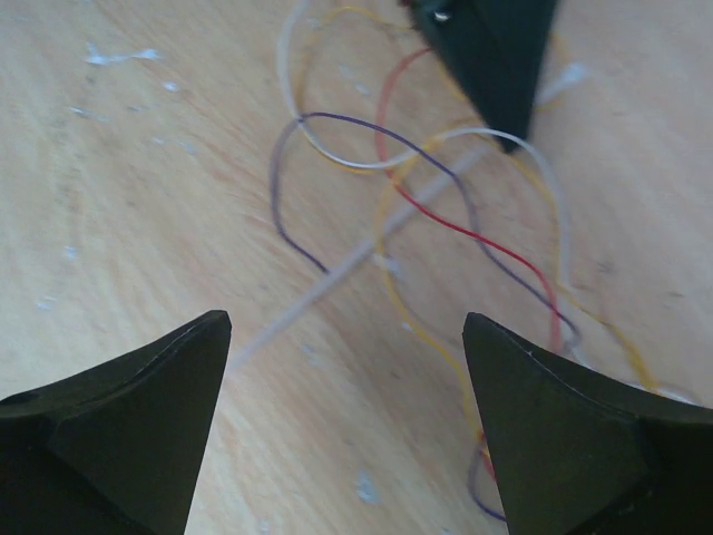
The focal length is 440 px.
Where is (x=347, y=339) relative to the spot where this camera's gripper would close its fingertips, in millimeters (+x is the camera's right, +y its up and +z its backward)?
(-1, -19, -85)

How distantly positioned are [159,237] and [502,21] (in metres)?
0.199

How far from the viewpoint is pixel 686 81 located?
293 mm

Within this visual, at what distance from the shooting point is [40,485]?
0.198 feet

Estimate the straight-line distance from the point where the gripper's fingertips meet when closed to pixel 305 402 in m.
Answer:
0.093

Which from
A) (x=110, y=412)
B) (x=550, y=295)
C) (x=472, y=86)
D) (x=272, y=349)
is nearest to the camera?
(x=110, y=412)

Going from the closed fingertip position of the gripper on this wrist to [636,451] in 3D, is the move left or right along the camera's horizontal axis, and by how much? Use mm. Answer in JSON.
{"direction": "right", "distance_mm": 45}

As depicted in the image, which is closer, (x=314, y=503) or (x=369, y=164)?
(x=314, y=503)

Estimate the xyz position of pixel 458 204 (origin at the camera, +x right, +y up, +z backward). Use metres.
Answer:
(0.058, 0.038, -0.256)

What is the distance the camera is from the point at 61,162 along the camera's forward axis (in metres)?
0.234

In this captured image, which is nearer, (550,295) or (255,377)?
(255,377)

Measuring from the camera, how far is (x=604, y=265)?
259 millimetres

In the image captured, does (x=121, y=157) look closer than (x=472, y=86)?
No

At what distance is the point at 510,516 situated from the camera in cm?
10.8

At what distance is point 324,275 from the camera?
23.9cm

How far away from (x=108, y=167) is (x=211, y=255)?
0.075 metres

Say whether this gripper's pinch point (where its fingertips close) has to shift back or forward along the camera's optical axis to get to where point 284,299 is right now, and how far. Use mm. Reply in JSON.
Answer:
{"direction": "forward", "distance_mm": 85}

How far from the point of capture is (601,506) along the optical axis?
2.78 inches

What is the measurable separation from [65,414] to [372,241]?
19.3 centimetres

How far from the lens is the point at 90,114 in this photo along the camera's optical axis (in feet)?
0.792

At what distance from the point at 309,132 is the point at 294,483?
19.0 centimetres

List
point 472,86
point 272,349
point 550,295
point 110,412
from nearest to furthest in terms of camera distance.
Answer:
point 110,412 → point 472,86 → point 272,349 → point 550,295

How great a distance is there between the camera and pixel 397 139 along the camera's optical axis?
10.24 inches

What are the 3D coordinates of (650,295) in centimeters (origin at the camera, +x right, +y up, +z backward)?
(17.3, -1.5, -25.8)

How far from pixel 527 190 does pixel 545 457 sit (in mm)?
204

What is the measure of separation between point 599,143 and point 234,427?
274 millimetres

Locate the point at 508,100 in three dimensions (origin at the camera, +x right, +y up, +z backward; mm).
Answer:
(72, 82, -211)
